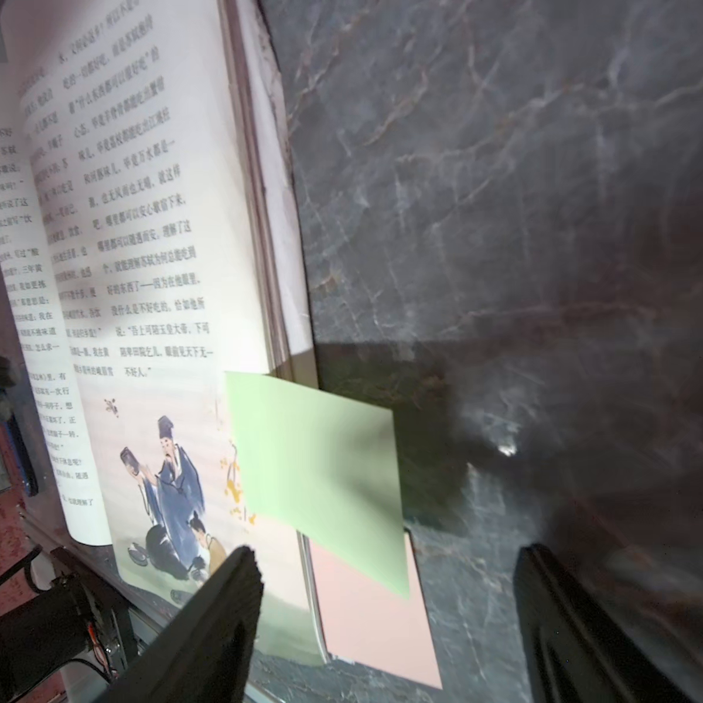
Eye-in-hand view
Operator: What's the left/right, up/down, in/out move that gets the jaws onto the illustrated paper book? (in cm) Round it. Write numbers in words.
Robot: Ten centimetres left, nine centimetres up, ten centimetres forward.
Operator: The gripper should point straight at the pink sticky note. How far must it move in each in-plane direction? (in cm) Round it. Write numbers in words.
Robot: Zero centimetres left, six centimetres down.
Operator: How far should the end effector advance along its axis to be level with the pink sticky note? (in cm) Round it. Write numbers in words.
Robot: Two centimetres.
